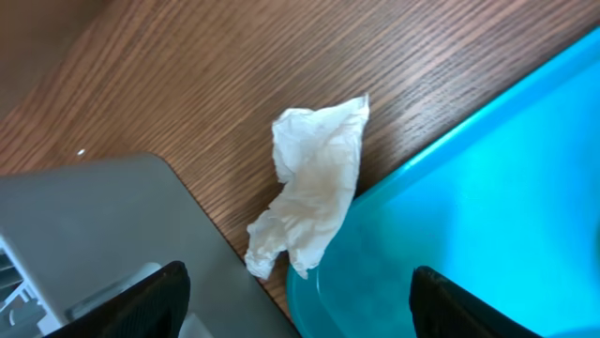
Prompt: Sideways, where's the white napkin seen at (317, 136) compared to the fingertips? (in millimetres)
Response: 10 mm to the right

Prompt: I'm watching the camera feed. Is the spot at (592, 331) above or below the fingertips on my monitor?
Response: below

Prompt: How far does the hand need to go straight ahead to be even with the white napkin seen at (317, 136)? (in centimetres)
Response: 10 cm

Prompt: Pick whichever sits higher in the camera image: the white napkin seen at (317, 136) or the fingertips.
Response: the white napkin seen at (317, 136)

